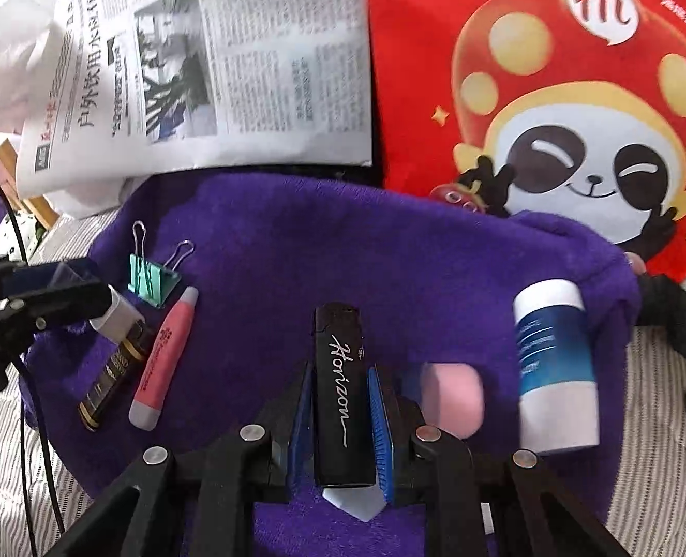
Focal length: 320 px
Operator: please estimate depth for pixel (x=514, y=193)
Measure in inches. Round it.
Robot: around 6 inches
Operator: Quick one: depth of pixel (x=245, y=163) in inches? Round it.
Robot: around 7 inches
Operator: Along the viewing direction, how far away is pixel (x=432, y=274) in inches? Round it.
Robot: around 6 inches
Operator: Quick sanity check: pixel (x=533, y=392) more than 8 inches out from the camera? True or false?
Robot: false
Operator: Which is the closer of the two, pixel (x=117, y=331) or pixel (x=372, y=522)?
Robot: pixel (x=372, y=522)
